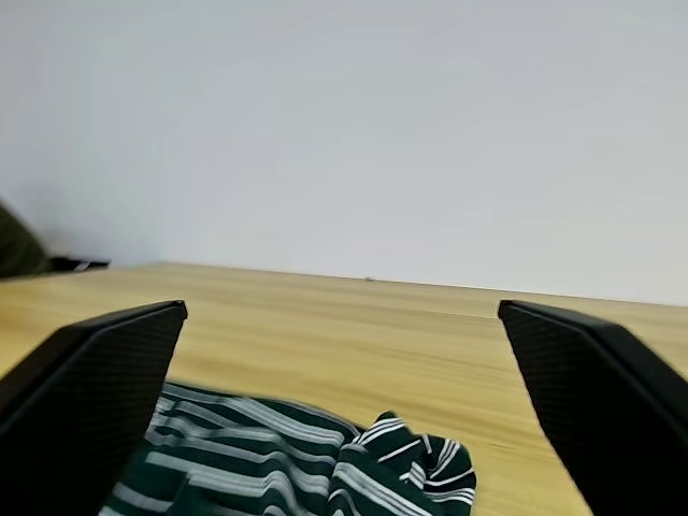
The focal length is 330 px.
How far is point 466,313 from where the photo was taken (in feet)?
1.862

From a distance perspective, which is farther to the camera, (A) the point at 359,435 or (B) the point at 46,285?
(B) the point at 46,285

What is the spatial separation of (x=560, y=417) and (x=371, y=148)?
73.0cm

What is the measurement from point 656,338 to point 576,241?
0.230m

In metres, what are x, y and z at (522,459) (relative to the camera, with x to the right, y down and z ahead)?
(0.131, 0.133, 0.238)

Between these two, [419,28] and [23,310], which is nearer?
[23,310]

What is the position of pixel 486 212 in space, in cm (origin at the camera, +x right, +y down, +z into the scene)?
(29.6, -13.5, 68.0)

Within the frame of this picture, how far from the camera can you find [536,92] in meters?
0.603

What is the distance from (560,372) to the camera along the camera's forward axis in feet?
0.225

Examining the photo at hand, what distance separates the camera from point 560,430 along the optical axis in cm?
6.9

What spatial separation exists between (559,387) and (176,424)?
0.859 ft

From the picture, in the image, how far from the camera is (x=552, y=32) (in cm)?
57.3

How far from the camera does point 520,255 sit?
2.218ft

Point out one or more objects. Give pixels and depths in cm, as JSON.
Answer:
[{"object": "plain white wall", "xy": [344, 129], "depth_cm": 73.7}]

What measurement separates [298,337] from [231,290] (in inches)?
11.21

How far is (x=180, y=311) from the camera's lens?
91 millimetres

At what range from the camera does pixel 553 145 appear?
0.615 meters

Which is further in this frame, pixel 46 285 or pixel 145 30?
pixel 145 30
